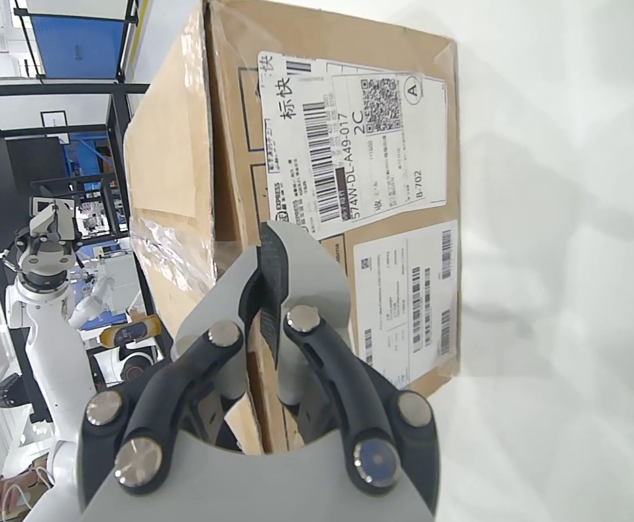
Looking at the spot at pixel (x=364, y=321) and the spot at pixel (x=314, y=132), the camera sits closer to the spot at pixel (x=314, y=132).
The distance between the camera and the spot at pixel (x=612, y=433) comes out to 0.199 m.
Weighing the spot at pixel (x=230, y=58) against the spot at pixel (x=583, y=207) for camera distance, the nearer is the spot at pixel (x=230, y=58).
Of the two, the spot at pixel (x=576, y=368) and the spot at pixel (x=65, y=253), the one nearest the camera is the spot at pixel (x=576, y=368).
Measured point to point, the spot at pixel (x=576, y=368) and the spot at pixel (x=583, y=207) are 0.095 m apart.
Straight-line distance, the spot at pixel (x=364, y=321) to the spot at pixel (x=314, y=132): 0.114 m.
